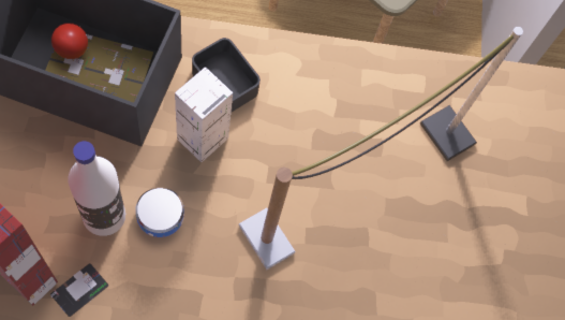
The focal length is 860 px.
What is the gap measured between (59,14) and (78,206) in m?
0.45

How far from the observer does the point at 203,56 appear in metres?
1.64

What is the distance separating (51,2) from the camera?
1634 mm

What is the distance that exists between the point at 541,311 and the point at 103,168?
822 millimetres

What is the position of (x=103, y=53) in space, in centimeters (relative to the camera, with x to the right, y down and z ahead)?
(-33.4, -19.9, 161.6)

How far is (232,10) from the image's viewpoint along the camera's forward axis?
8.998ft

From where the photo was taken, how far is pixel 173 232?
4.996 feet

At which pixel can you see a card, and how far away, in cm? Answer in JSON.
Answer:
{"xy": [79, 290], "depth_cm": 147.9}

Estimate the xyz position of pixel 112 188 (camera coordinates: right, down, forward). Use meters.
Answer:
(-0.268, 0.045, 1.355)

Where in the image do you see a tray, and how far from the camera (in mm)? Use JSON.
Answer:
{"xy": [228, 70], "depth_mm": 1662}

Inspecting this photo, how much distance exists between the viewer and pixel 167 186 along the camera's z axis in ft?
5.14

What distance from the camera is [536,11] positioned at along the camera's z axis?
2280mm

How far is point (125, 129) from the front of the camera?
1.54 metres

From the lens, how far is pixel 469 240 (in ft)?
5.19

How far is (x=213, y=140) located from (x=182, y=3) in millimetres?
1286
